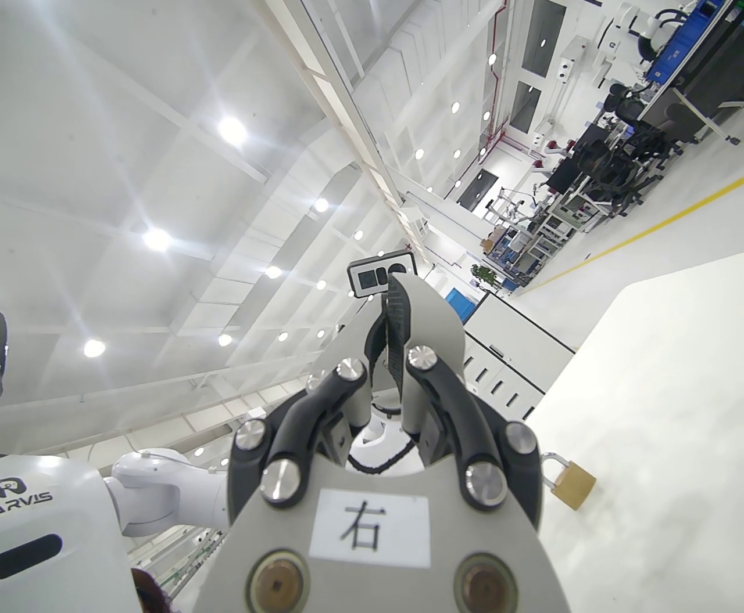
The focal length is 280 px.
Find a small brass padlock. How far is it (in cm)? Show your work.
Position in the image: (572, 477)
Edges: (552, 493), (574, 463)
Apparent span = √((574 − 552)² + (493 − 463)²) = 37 px
Real span ≈ 4.4 cm
Distance from the camera = focal length × real span / apparent span = 280 × 4.4 / 37 = 33.3 cm
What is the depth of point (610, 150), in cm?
333.9
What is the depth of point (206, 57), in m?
1.96
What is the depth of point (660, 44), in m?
2.21
